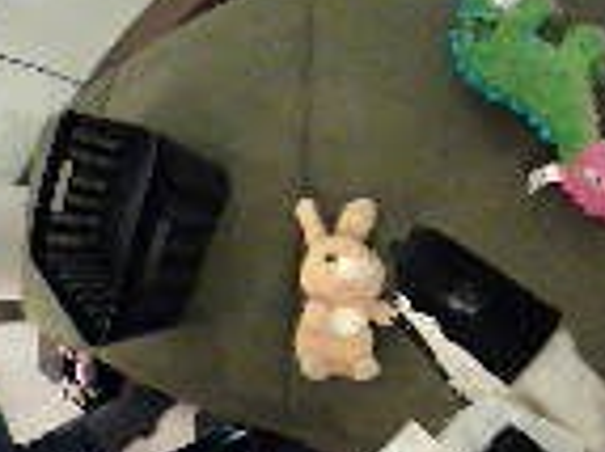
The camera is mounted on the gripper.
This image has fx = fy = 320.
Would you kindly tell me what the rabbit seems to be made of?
It seems to be made of soft, fuzzy plush fabric.
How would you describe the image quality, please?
Blurry and low resolution.
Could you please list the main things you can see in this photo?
There is a tan toy rabbit, a black slatted basket-like object, a green toy, something pink beside it, and a black gripper-like part, all on or over a dark olive-brown surface.
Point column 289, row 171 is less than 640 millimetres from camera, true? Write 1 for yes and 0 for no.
1
